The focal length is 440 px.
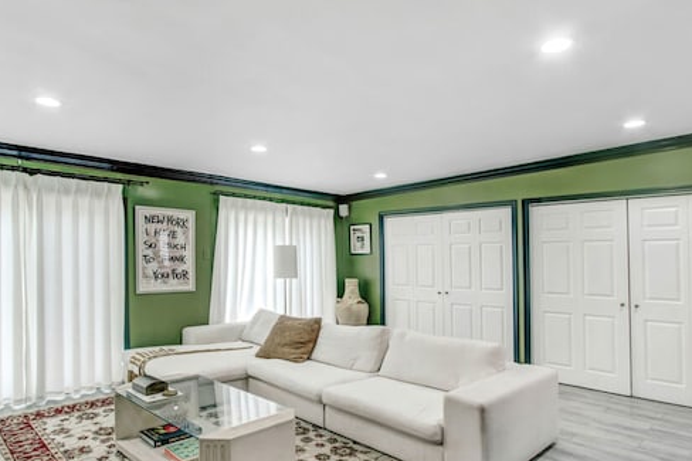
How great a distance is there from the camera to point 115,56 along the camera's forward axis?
2258 mm

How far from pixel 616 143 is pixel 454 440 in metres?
3.22

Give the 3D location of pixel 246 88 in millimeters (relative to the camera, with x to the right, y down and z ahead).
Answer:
(-624, -871, 2741)

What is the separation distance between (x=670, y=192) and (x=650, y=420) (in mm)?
1960

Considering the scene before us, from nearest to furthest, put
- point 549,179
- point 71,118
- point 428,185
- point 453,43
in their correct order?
point 453,43 → point 71,118 → point 549,179 → point 428,185

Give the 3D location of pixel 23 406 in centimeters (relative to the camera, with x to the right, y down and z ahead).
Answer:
(-284, 155, 361)

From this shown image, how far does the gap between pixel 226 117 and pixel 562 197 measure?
3484mm

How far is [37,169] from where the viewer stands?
3926 millimetres

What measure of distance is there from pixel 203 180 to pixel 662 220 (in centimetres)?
466

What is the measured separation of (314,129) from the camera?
3592 millimetres

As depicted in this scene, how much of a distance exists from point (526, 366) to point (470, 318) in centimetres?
224

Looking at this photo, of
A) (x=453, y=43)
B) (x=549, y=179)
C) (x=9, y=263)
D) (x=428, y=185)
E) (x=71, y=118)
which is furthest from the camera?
(x=428, y=185)

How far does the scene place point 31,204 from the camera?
3860 millimetres

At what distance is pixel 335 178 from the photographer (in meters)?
5.56

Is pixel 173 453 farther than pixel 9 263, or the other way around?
pixel 9 263

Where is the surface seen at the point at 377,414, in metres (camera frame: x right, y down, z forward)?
(0.20, 1.19, 2.82)

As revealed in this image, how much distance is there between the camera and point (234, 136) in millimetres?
3719

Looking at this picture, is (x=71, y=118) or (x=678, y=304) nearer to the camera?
(x=71, y=118)

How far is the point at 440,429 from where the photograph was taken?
8.44 feet

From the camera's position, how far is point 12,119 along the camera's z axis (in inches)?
123

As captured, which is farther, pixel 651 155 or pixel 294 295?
pixel 294 295

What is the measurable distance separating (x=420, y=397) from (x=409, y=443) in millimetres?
337

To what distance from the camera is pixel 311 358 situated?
13.4 ft
